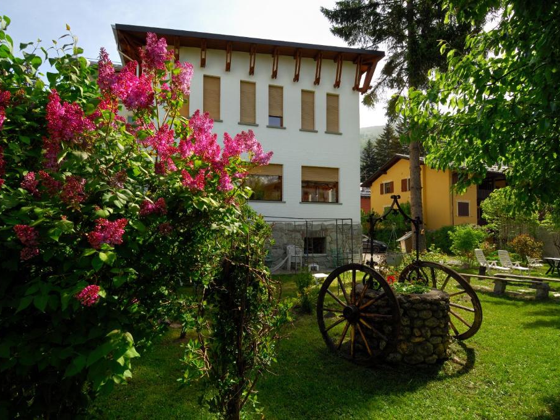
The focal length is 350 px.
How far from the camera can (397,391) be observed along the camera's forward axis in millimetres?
4175

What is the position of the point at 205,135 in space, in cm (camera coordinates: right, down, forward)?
(-51, -50, 237)

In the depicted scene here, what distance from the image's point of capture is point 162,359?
505 cm

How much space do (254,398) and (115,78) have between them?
244 centimetres

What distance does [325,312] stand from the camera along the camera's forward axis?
25.8 feet

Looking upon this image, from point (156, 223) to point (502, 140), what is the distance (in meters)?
3.74

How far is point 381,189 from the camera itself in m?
32.3

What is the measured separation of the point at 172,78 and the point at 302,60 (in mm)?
13843

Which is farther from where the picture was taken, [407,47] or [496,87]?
[407,47]

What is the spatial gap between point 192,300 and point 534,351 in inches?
228

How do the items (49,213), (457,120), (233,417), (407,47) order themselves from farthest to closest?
(407,47) → (457,120) → (233,417) → (49,213)

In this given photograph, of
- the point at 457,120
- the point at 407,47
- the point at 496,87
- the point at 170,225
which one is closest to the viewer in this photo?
the point at 170,225

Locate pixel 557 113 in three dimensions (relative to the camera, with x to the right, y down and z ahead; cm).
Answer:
(266, -93, 337)

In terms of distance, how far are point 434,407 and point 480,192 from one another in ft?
88.2

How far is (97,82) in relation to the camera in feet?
6.74

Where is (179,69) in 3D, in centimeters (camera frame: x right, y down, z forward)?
(-71, -100, 248)

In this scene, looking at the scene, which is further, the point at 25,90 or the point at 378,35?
the point at 378,35

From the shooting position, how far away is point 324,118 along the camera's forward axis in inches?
601

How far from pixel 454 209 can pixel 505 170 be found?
73.3 feet

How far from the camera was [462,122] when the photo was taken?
4.85 meters

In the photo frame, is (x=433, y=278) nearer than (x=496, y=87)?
No

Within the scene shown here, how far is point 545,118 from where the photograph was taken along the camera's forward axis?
300cm

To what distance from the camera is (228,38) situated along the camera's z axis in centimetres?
1368
